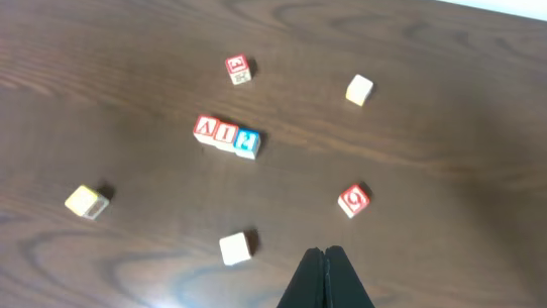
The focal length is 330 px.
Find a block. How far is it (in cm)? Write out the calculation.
Location: (86, 202)
Endpoints: (73, 193), (100, 212)
Apparent size = sqrt((100 - 73)^2 + (212 - 193)^2) = 33 px
Actual size: about 4.1 cm
Depth = focal length * actual size / apparent size = 330 * 4.1 / 33 = 41.0 cm
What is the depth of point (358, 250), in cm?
44.3
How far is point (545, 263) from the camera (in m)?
0.45
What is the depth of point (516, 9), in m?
0.62
